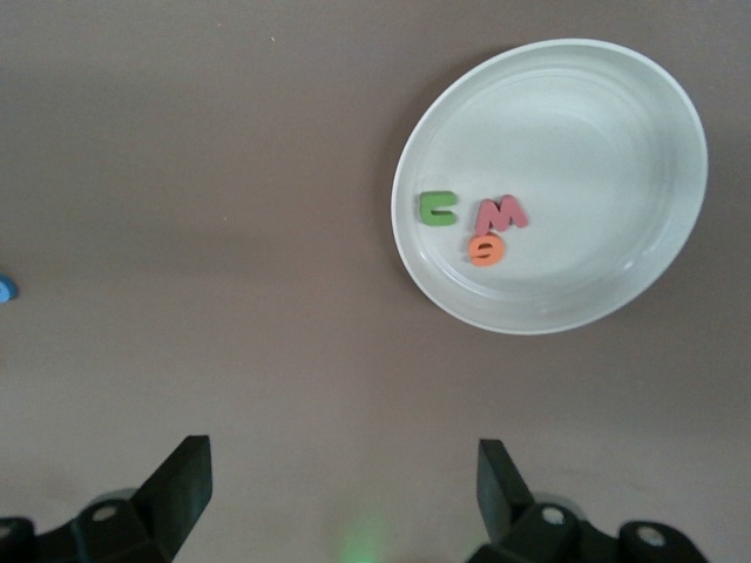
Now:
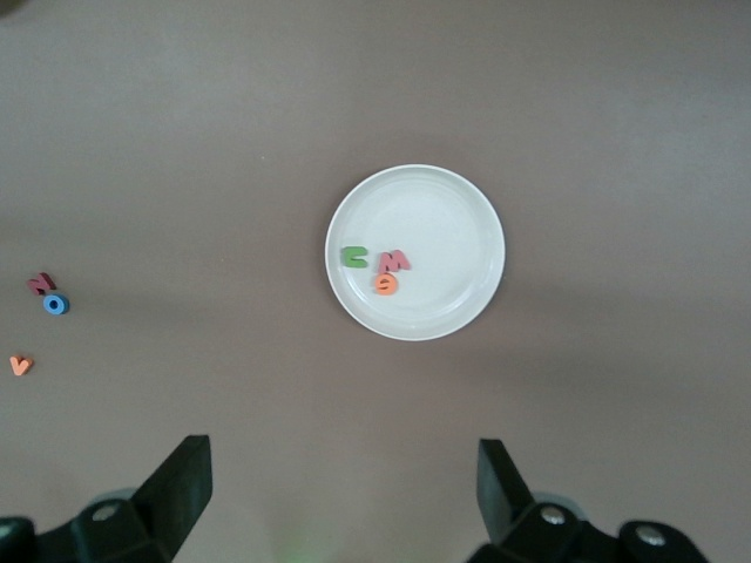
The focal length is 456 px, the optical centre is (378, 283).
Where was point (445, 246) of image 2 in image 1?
[590, 187]
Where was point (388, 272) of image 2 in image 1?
[492, 232]
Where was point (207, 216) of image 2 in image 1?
[192, 150]
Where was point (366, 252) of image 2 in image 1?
[456, 200]
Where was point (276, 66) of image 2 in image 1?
out of view
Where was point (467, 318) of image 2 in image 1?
[617, 301]
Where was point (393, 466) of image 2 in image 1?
hidden
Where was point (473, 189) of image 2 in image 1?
[666, 83]
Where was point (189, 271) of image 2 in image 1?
[178, 237]
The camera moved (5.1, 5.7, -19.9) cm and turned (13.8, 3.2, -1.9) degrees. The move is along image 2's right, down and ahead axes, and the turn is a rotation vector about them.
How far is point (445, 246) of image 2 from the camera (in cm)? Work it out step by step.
Match in image 1: (590, 187)
Lens distortion: small
Corrected for the turn = (590, 187) rotated by (-13.8, -3.2, 1.9) degrees = (557, 305)
Shift in x = 557 - 445 = 112 px
Pixels from centre = 557 - 378 = 179 px
Depth = (focal length * move right - pixels from centre * move ahead) / shift = (456 * 5.1 - 179 * (-19.9)) / 112 = (2325.6 - (-3562.1)) / 112 = 5887.7 / 112 = 52.6 cm
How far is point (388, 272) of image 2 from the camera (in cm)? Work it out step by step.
Match in image 1: (492, 232)
Lens distortion: small
Corrected for the turn = (492, 232) rotated by (-13.8, -3.2, 1.9) degrees = (465, 346)
Shift in x = 465 - 388 = 77 px
Pixels from centre = 465 - 378 = 87 px
Depth = (focal length * move right - pixels from centre * move ahead) / shift = (456 * 5.1 - 87 * (-19.9)) / 77 = (2325.6 - (-1731.3)) / 77 = 4056.9 / 77 = 52.7 cm
